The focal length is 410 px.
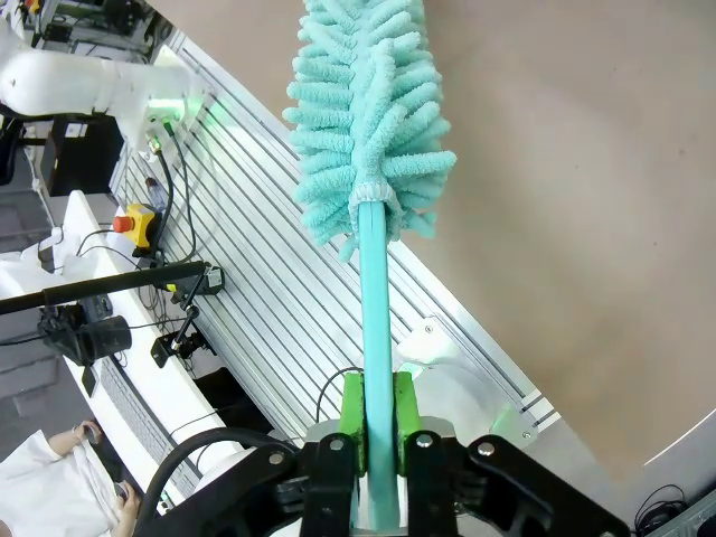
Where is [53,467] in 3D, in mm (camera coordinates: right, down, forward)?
(-990, 619, 942)

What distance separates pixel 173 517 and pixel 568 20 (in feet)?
1.457

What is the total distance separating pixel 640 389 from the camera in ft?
1.045

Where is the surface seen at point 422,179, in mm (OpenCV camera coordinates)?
(25, -37, 149)

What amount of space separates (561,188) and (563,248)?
5.6cm

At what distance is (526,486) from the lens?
8.2 centimetres

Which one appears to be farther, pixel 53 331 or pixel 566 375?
pixel 53 331

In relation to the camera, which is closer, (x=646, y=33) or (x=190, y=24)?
(x=646, y=33)

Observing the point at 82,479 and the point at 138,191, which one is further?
the point at 82,479

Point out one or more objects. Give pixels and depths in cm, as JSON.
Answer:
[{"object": "teal fluffy duster", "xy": [369, 124], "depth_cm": 13.3}]

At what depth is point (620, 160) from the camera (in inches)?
11.77

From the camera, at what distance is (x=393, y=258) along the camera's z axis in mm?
583

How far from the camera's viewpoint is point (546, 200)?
341 millimetres

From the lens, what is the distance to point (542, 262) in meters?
0.353

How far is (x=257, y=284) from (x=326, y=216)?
1.943 ft

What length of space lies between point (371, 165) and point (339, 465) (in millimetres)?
95

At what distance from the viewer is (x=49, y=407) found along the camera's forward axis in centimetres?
246.8

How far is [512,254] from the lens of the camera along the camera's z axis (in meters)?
0.365
